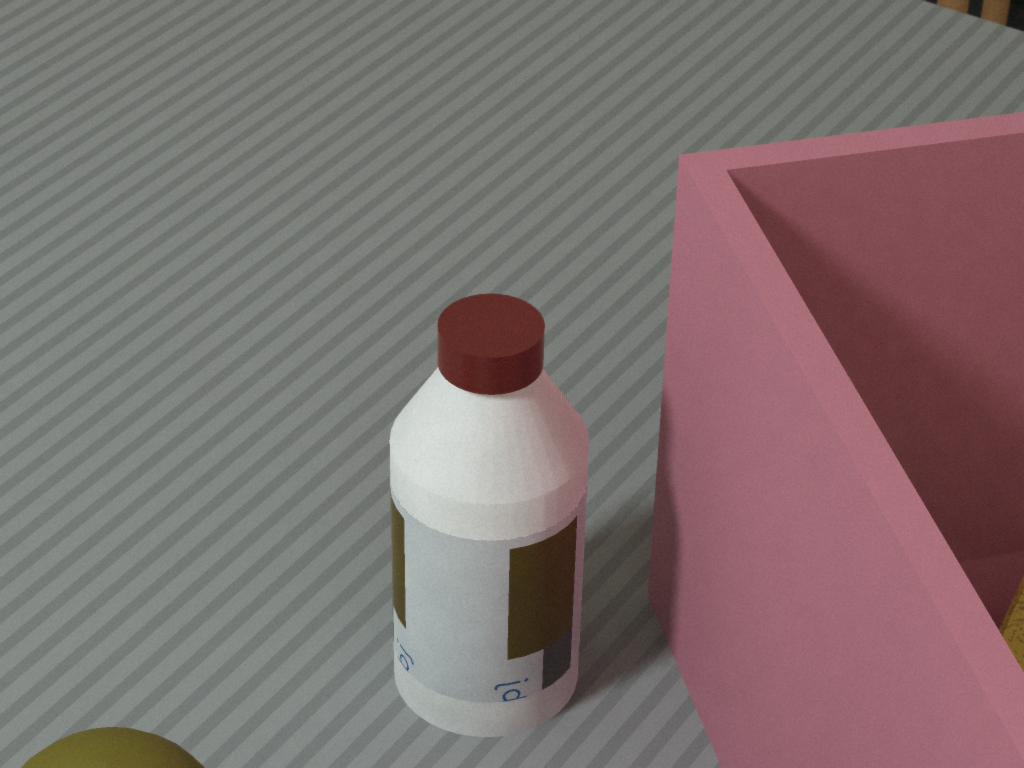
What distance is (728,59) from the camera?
104.0cm

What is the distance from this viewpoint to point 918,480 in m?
0.75

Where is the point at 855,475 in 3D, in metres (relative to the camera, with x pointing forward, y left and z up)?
(0.557, -0.081, -0.022)

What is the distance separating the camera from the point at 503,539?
667 millimetres

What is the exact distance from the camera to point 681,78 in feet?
3.37

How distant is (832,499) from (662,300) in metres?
0.33

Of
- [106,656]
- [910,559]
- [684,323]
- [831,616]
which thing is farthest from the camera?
[106,656]

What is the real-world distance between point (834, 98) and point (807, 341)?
0.44 meters

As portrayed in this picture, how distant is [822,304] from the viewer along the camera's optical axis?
0.69 meters

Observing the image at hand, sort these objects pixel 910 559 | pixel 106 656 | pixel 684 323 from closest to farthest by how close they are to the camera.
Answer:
pixel 910 559
pixel 684 323
pixel 106 656

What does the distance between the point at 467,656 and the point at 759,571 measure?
3.98 inches

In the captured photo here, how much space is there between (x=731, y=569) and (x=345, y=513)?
17.5 centimetres

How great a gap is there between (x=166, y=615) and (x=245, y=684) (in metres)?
0.04

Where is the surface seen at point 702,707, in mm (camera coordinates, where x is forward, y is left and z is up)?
(719, -58, -99)

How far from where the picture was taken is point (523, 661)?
2.293ft

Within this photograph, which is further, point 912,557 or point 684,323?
point 684,323

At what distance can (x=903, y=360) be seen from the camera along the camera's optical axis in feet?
2.35

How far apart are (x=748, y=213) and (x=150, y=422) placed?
11.01 inches

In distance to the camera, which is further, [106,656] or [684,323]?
[106,656]

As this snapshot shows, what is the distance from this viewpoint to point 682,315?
0.68 metres

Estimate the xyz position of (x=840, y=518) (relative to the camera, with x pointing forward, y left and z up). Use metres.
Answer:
(0.571, -0.080, -0.033)

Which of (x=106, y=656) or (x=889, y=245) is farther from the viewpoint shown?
(x=106, y=656)

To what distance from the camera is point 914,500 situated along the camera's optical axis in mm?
546
